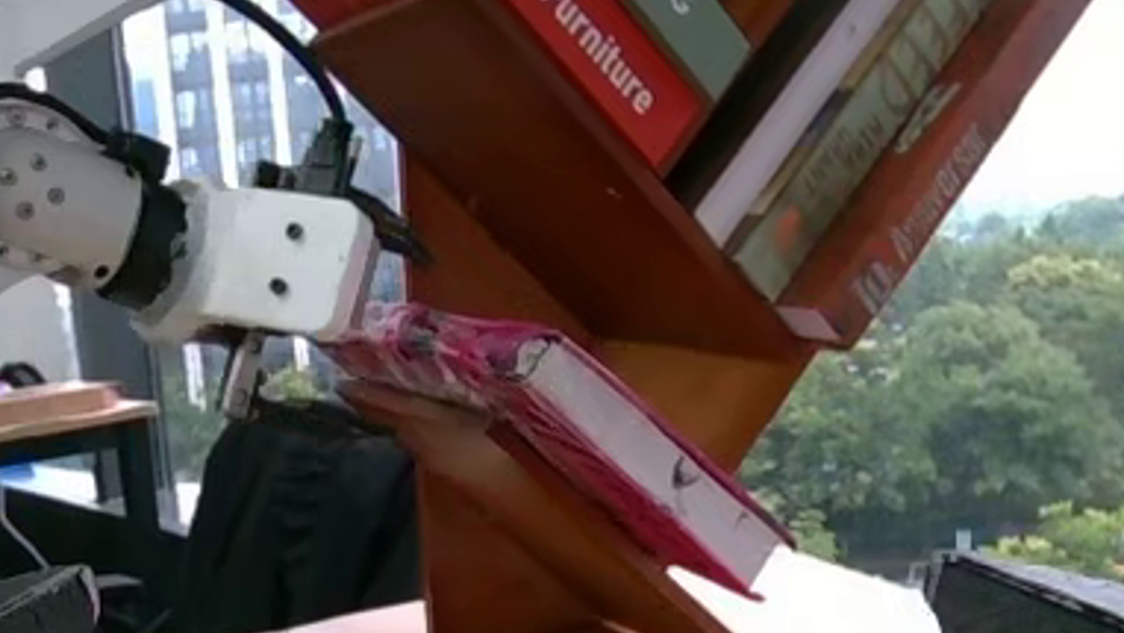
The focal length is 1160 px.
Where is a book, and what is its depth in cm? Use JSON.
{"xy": [560, 398], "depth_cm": 38.5}
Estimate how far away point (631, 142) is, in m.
0.40
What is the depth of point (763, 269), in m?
0.41
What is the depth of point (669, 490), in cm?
41.9
